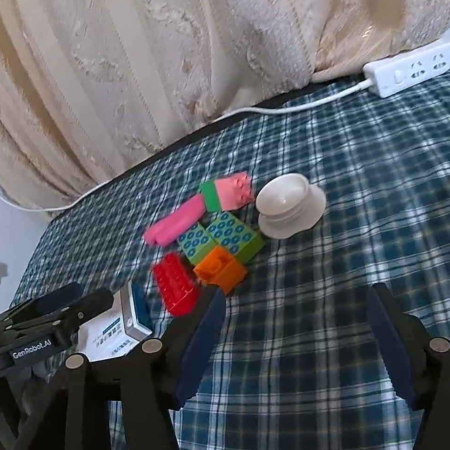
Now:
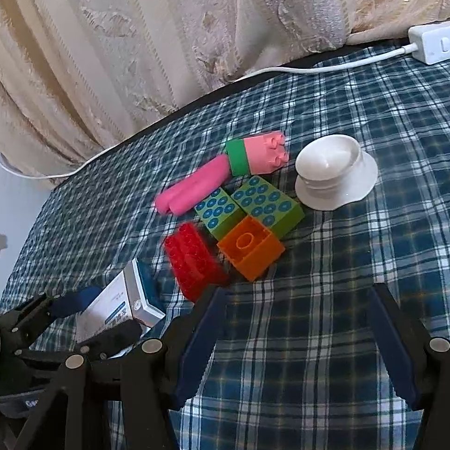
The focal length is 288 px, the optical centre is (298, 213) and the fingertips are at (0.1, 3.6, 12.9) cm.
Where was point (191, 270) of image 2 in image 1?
[175, 292]
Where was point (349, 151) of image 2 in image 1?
[300, 188]
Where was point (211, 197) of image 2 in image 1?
[190, 230]
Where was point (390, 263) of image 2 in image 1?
[329, 279]
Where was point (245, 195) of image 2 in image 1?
[217, 228]
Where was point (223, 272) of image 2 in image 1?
[199, 291]
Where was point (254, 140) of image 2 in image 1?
[223, 182]
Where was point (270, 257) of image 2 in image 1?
[235, 279]
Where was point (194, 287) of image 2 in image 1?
[178, 305]
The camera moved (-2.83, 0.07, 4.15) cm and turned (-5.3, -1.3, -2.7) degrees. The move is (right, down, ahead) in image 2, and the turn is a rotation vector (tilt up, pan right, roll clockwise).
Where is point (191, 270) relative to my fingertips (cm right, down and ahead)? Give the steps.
In image 1: (175, 292)
Lens distortion: too large to triangulate
Depth by eye ≈ 18.5 cm
Right of the camera ≈ -7.3 cm
Down from the camera ≈ 3.9 cm
From the fingertips = (right, down, depth) − fingertips = (-7.3, 3.9, 18.5) − (0.1, 3.6, 12.9) = (-7.4, 0.3, 5.6) cm
Between the fingers? no
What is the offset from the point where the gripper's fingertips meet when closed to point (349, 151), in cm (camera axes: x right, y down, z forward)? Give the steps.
In image 1: (300, 188)
Lens distortion: small
With the camera's turn undone = (300, 188) rotated by (5.3, 1.3, 2.7) degrees = (308, 161)
Disparity in x = 308 − 349 = -41 px
Pixels from centre = 308 − 298 = 10 px
Depth = (focal length × move right − pixels from centre × move ahead) ÷ disparity = (288 × (-2.83) − 10 × 4.15) ÷ (-41) = (-815.04 − 41.5) ÷ (-41) = -856.54 ÷ (-41) = 20.9 cm
Right of the camera = (x − centre x) × depth ÷ focal length = (349 − 298) × 20.9 ÷ 288 = 3.7 cm
Down from the camera = (y − centre y) × depth ÷ focal length = (151 − 213) × 20.9 ÷ 288 = -4.5 cm
From the fingertips = (right, down, depth) − fingertips = (3.7, -4.5, 20.9) − (0.1, 3.6, 12.9) = (3.6, -8.1, 8.0) cm
Between the fingers? no
